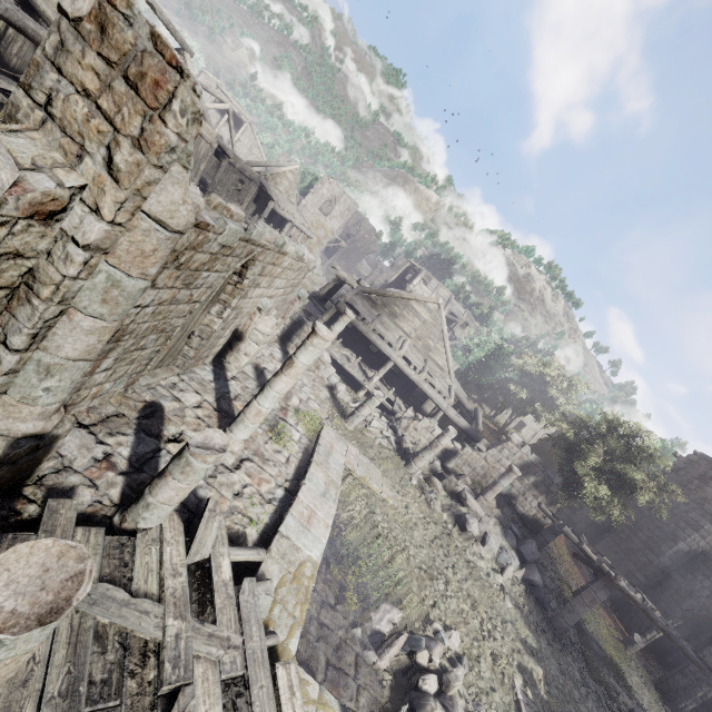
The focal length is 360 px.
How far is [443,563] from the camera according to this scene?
488 inches

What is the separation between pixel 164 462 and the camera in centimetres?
743

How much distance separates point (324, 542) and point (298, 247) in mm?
8790

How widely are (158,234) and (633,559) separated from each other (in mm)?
28830

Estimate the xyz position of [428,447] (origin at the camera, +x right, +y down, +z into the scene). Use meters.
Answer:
(3.29, 4.14, 16.06)

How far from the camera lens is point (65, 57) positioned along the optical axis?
307 cm

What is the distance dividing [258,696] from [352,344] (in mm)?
18628

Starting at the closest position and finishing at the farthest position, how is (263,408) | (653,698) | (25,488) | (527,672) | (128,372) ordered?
1. (25,488)
2. (128,372)
3. (263,408)
4. (527,672)
5. (653,698)

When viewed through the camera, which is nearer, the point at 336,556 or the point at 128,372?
the point at 128,372

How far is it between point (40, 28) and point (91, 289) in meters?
13.3

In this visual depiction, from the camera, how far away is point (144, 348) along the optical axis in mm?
7176

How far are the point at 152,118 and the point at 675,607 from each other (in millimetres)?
29108

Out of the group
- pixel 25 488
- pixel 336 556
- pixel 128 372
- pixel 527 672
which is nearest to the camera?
pixel 25 488

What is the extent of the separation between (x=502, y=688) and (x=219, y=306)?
1296 cm

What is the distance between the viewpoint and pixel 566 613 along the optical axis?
13352 millimetres

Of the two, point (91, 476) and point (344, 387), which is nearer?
point (91, 476)

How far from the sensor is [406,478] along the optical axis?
613 inches

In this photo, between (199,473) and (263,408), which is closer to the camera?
(199,473)

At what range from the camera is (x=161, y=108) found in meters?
3.09

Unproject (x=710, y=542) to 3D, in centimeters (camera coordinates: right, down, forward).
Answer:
(1970, 1036, 1980)

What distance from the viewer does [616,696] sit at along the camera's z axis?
45.0 feet

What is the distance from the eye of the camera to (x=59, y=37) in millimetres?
3041

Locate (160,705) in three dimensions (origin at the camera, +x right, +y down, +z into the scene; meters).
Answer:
(-2.31, 4.14, 4.21)
